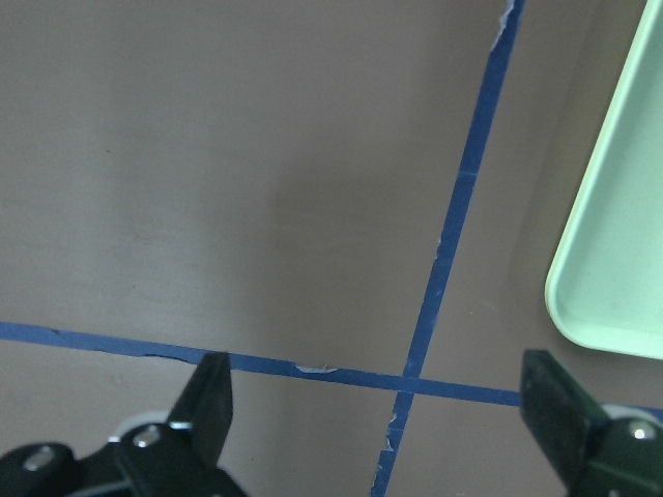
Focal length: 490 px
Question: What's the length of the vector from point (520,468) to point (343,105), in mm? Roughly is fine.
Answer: approximately 237 millimetres

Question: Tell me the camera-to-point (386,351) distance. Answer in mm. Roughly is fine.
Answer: approximately 261 millimetres

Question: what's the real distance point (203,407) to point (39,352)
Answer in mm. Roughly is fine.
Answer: approximately 182 millimetres

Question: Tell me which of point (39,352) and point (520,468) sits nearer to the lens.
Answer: point (39,352)

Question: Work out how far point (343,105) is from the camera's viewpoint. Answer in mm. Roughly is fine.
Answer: approximately 218 millimetres

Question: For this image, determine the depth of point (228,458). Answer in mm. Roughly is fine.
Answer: approximately 277 millimetres

